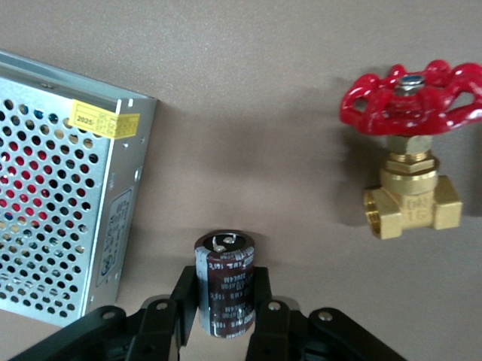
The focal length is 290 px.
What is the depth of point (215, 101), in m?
0.144
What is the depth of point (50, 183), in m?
0.122
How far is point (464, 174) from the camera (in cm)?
14.3
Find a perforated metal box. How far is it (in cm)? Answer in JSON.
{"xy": [60, 203], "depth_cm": 12.3}
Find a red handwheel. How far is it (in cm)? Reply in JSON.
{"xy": [413, 114], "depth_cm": 9.7}
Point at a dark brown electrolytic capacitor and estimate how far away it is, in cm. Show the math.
Location: (224, 300)
Opposite edges: (224, 229), (225, 338)
Size in the image = sqrt((225 - 224)**2 + (338 - 229)**2) = 109 px
Physical size ~ 5.3 cm
Depth = focal length * physical size / size in the image = 290 * 5.3 / 109 = 14.1 cm
